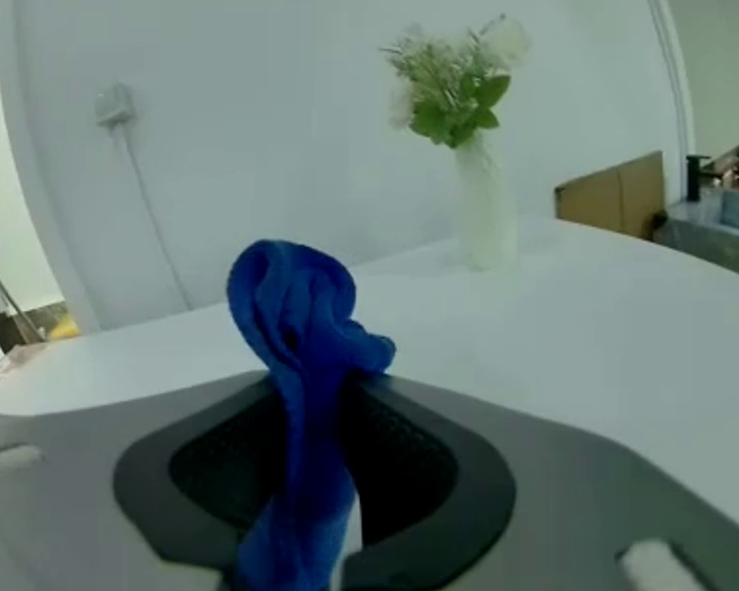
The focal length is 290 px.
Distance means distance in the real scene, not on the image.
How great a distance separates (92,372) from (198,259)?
35.1 centimetres

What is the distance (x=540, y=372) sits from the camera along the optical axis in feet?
0.79

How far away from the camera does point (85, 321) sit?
624 mm

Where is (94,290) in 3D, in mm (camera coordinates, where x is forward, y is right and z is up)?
(607, -731, -28)

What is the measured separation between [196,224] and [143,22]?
525 mm

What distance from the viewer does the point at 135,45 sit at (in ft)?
1.28

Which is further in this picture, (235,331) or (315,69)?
(315,69)

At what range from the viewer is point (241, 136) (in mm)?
548

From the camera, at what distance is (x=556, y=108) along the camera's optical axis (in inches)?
26.28

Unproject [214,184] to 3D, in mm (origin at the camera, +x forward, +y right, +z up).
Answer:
(579, -354, 243)

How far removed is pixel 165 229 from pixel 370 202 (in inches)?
19.93

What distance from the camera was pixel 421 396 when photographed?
0.09 metres

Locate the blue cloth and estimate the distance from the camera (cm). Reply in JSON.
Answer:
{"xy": [300, 378], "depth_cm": 9.9}

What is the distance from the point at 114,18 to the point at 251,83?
421 millimetres

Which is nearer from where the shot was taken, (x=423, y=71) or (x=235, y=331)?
(x=423, y=71)

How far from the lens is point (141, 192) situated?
1.790ft

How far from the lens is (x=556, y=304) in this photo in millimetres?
307

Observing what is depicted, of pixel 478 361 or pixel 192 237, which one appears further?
pixel 192 237
